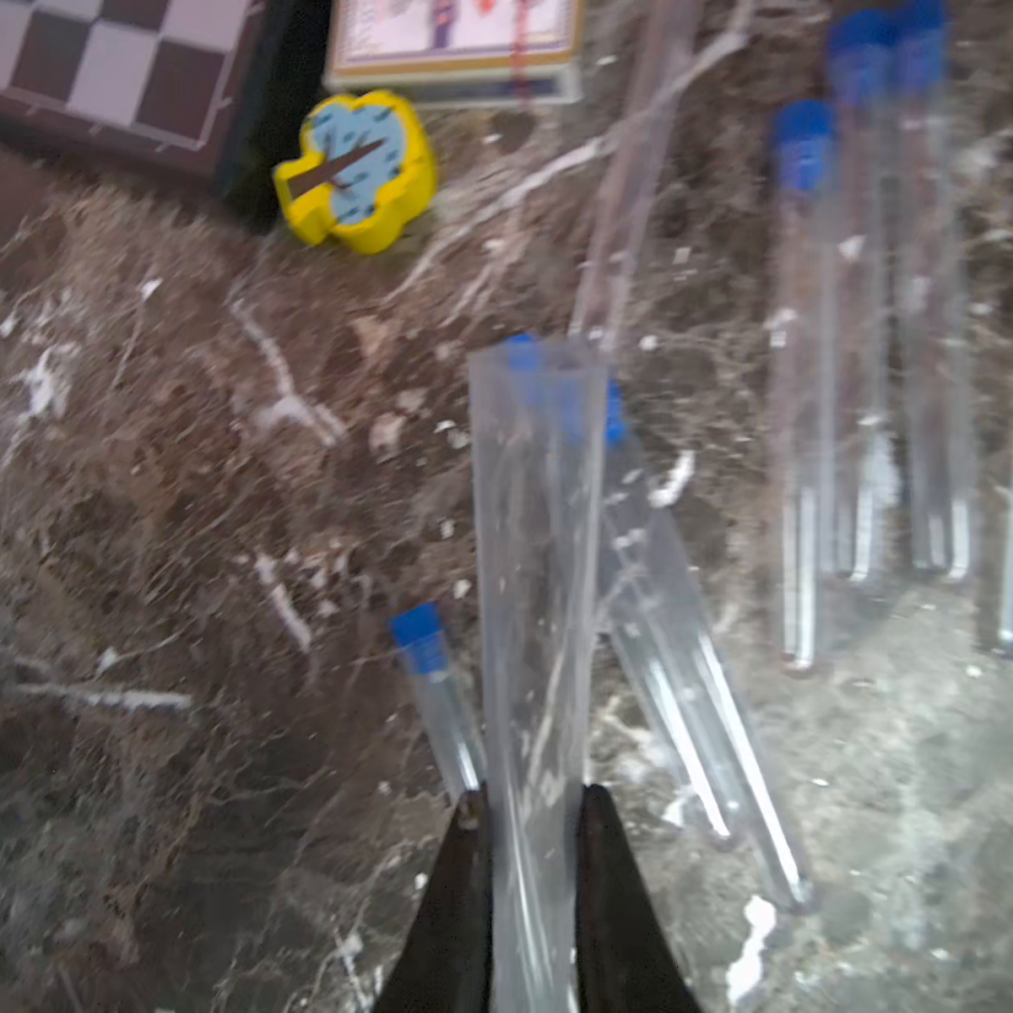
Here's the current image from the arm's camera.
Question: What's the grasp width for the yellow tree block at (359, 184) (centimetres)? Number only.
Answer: 5.7

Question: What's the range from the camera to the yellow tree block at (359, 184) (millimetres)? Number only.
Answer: 199

